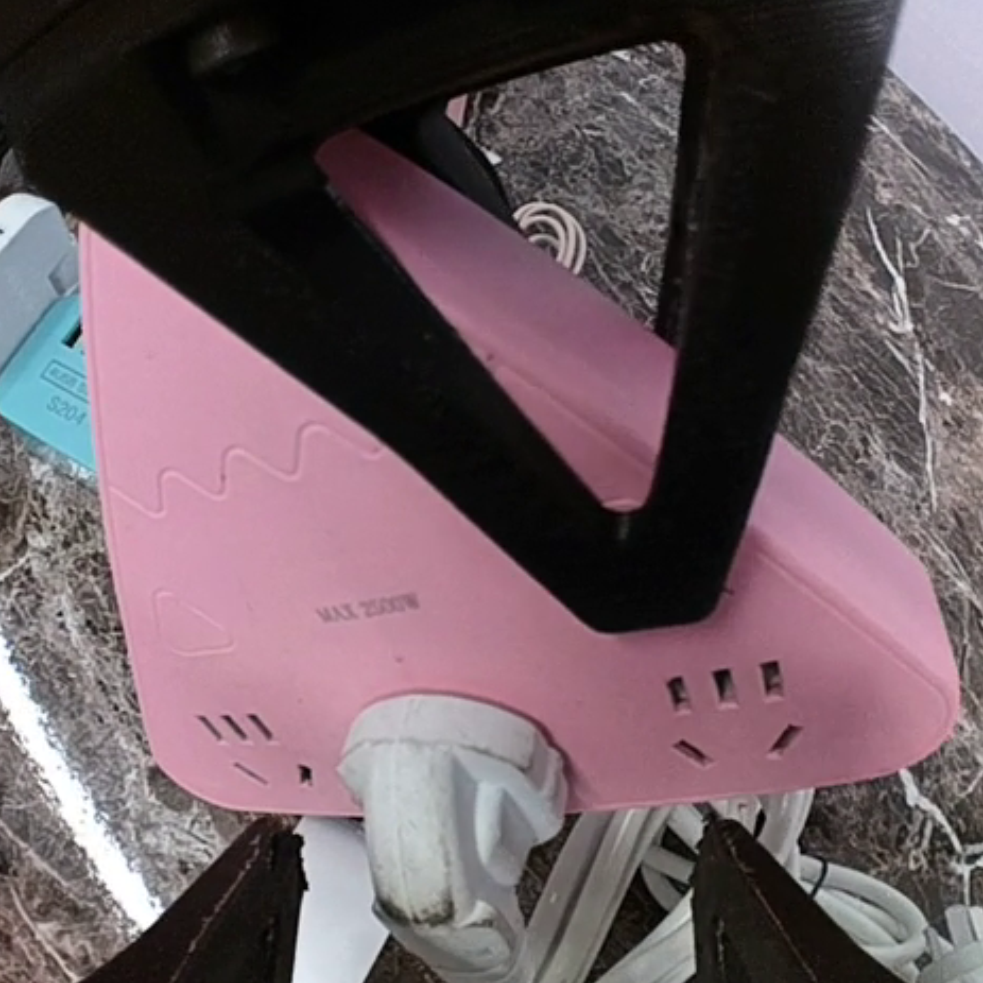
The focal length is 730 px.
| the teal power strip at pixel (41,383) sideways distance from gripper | left: 14 cm |
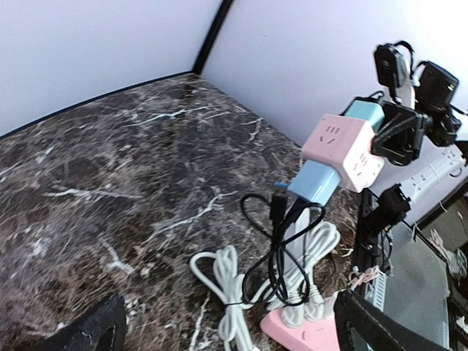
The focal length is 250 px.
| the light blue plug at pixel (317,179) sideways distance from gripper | right: 9 cm |
